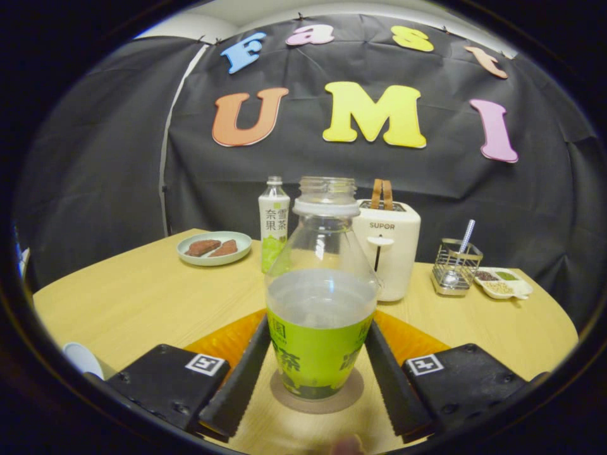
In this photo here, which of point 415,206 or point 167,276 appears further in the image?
point 415,206

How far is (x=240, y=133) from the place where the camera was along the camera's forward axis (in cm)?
63.4

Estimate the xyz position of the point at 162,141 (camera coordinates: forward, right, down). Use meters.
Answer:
(0.695, -0.680, -0.467)

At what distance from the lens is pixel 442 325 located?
0.231 m

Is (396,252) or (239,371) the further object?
(396,252)

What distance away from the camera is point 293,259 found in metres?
0.108

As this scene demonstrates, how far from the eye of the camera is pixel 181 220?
799 mm

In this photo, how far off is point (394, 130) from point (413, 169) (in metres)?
0.149

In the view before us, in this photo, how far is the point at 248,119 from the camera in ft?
2.018

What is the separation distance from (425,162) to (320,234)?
1.864ft

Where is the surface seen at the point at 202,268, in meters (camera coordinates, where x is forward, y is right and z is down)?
(0.440, -0.245, 0.110)

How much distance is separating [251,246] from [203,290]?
25.1cm

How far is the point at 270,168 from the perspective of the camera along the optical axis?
631 mm

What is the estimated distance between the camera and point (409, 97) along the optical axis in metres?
0.448

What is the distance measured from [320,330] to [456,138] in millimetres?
685

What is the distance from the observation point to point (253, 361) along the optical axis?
85 millimetres

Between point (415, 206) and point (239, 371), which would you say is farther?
point (415, 206)
